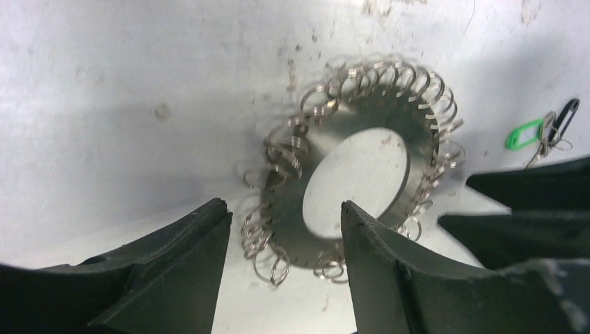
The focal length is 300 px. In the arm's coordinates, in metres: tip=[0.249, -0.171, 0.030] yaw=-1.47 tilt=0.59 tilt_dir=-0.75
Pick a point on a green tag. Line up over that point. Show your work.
Green tag: pixel (525, 135)
Where the gripper would land: (264, 181)
Offset right in the picture ≈ 0.256 m
Offset up in the picture ≈ -0.016 m, after correcting for the viewing angle (in raw pixels, the point is above the landing spot)
Picture right, in the arm's axes = (cos(yaw), sin(yaw)) = (cos(-1.47), sin(-1.47)) = (0.101, -0.995)
Picture up, in the arm's axes = (-sin(yaw), cos(yaw)) = (0.995, 0.101)
Move = offset right × picture right + offset up × picture up = 0.256 × (0.101, -0.995) + (-0.016) × (0.995, 0.101) = (0.010, -0.256) m
Goal = tip + move = (0.249, -0.171) + (0.010, -0.256) = (0.259, -0.427) m
Length of the move = √(0.010² + (-0.256)²) = 0.256 m
Lined up already (within 0.02 m)? 0.256 ≥ 0.02, so no
